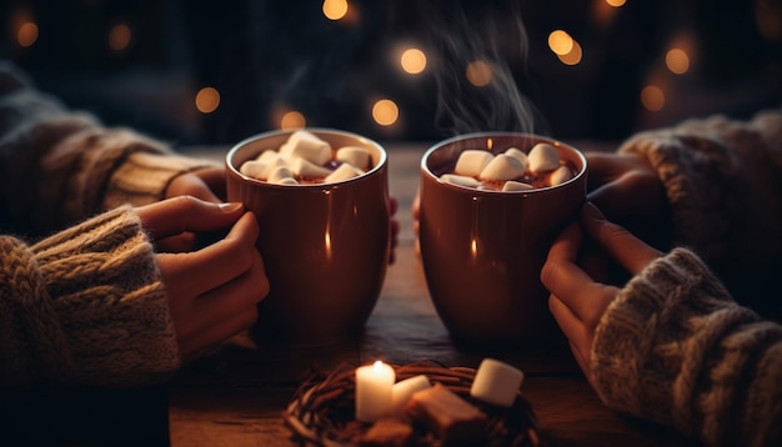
The marshmallow on table seen at (496,382) is at a depth of 64 centimeters.
The photo places the brown ceramic mug seen at (316,244) at a depth of 70 centimeters.
Between the lit candle seen at (374,391) and the spot at (324,334), the one that comes first in depth is the lit candle seen at (374,391).
The spot at (682,376) lies at roughly 63 centimeters from the camera.
